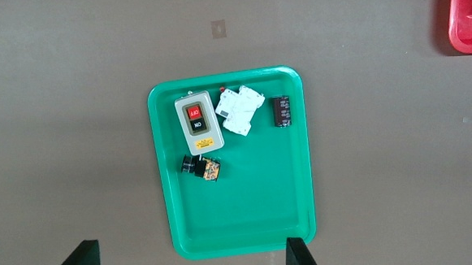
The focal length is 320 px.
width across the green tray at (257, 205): 26.1 cm
